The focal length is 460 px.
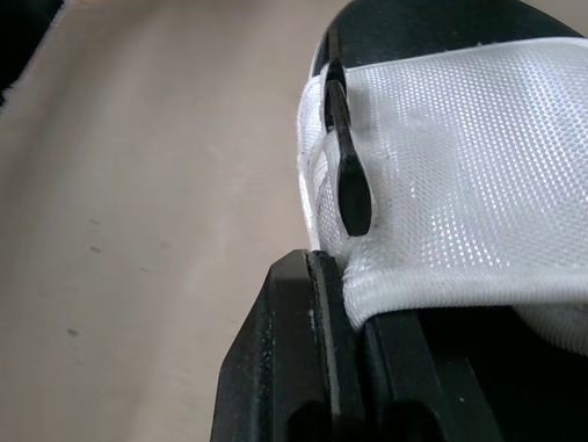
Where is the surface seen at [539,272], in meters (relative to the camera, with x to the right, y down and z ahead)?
(0.036, 0.008, 0.067)

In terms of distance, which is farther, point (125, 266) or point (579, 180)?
point (125, 266)

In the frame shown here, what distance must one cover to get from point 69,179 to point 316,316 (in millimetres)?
145

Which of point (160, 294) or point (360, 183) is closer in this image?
point (360, 183)

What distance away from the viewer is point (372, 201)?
0.251 ft

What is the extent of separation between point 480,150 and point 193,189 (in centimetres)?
10.5

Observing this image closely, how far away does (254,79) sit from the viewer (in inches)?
7.77

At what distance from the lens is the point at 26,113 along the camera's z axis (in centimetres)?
20.1

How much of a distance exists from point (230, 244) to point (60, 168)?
0.268 ft

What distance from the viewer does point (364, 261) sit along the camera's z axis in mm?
68

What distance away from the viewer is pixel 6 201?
0.558ft

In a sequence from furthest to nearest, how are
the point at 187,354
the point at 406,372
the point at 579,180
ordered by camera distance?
the point at 187,354, the point at 579,180, the point at 406,372

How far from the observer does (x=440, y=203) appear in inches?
3.03

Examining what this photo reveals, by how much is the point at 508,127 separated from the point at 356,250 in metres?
0.048

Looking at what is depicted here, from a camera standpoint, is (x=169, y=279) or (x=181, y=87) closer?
(x=169, y=279)

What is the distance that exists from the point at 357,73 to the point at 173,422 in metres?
0.103

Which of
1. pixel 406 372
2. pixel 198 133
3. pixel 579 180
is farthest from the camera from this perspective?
pixel 198 133

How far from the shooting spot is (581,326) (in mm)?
71

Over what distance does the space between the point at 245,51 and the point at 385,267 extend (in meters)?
0.171

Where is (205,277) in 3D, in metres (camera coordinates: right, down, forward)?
(-0.028, 0.018, 0.142)

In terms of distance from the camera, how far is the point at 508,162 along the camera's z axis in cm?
8.5

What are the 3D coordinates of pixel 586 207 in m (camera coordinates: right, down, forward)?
(0.048, -0.002, 0.074)

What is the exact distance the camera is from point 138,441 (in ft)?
0.379
